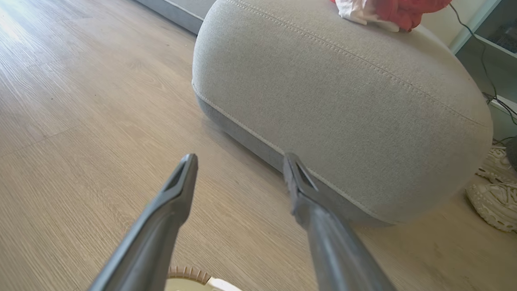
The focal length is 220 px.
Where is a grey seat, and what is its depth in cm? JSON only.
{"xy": [342, 90], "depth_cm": 34.1}
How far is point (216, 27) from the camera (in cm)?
41.8
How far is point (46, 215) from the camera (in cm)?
35.8
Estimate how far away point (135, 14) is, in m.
1.028
